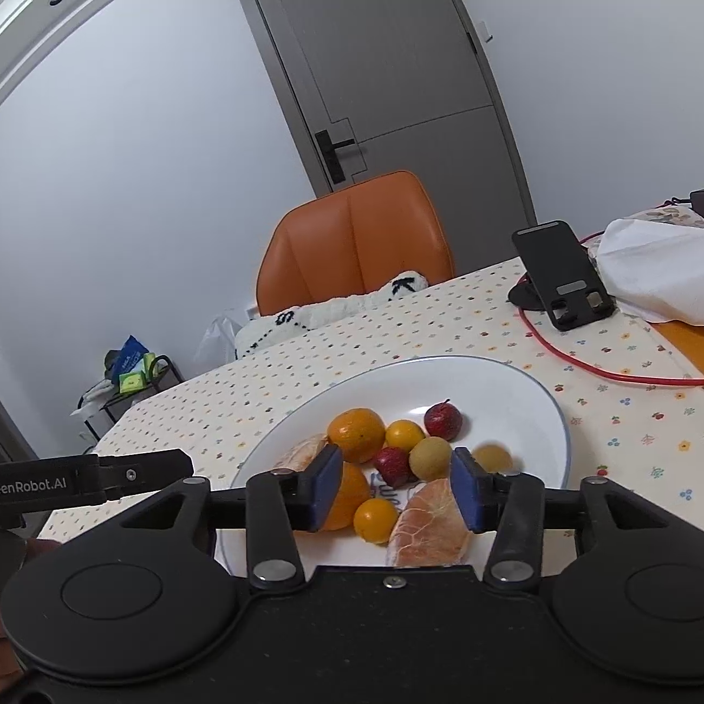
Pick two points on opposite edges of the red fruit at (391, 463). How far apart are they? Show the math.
Physical size ≈ 2.5 cm
Endpoints: (387, 447), (399, 487)
Size in pixels = √((399 - 387)² + (487 - 447)²) = 42 px
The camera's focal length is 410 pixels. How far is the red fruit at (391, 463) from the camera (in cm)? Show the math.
Depth = focal length · physical size / size in pixels = 410 · 2.5 / 42 = 24.4 cm
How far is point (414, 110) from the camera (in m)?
1.443
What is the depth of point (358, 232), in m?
0.831
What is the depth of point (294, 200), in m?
1.583
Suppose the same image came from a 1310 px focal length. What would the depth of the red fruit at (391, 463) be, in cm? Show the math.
Depth = focal length · physical size / size in pixels = 1310 · 2.5 / 42 = 78.0 cm
